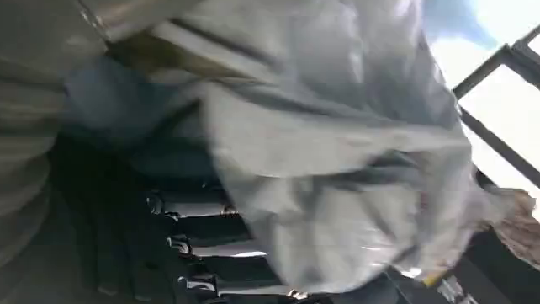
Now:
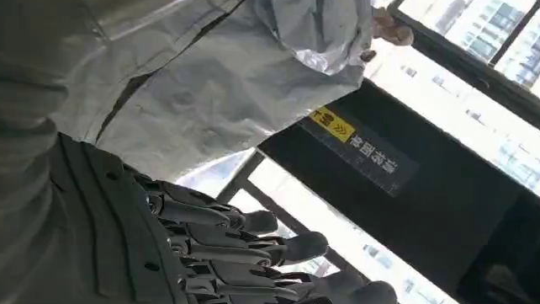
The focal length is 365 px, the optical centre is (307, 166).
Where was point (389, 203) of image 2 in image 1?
out of view
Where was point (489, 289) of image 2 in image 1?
out of view
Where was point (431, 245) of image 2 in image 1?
out of view
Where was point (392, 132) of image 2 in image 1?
[525, 288]
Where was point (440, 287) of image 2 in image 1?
out of view
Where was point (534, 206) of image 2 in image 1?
out of view
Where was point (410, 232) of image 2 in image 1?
out of view
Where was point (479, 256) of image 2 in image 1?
out of view
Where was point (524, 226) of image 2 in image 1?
out of view
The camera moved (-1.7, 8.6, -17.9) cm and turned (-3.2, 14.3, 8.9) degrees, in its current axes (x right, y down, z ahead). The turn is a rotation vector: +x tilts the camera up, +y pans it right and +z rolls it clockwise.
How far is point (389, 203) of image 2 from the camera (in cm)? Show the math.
Match in image 1: out of view, so can't triangulate
Depth ≈ 41.7 cm
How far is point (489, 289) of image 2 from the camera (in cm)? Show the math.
Match in image 1: out of view, so can't triangulate
Depth ≈ 38.7 cm
